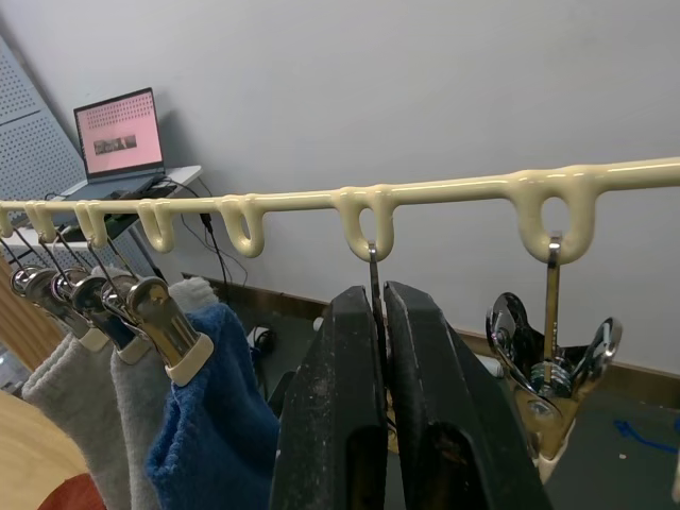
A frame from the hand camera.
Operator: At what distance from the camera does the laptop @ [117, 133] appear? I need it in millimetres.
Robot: 1152 mm
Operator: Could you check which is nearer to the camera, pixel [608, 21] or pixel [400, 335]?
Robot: Pixel [400, 335]
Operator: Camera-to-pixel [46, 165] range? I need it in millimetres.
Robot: 1361 mm
